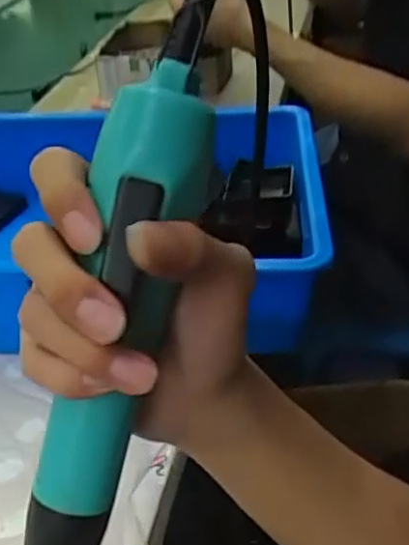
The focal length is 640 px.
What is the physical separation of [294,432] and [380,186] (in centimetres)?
64.1

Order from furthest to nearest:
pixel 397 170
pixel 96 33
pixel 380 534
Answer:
pixel 96 33, pixel 397 170, pixel 380 534

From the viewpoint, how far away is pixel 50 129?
2.172 feet

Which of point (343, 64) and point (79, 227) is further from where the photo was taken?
point (343, 64)

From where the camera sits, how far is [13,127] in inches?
25.85

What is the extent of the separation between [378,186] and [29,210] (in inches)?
18.72

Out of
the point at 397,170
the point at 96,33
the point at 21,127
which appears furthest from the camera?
the point at 96,33

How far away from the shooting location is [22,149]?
0.682m

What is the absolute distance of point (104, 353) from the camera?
0.205 meters

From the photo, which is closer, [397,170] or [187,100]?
[187,100]

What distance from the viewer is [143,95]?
21.4 cm

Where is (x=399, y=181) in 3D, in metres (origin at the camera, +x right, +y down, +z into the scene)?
(0.267, -0.124, 0.884)

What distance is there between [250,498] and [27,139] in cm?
48.9

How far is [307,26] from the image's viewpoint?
1126 mm

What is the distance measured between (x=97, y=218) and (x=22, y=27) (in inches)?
55.97

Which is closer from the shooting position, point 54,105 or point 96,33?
point 54,105

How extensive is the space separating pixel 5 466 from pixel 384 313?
0.656 m

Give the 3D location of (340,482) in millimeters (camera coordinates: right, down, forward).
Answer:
(69, 107, 319)

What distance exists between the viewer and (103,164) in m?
0.217

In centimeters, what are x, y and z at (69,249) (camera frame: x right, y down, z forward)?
(-4.3, -0.7, 20.6)

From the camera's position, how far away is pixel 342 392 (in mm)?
862

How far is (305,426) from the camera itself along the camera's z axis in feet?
1.016

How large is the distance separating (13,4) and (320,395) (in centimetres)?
101.5
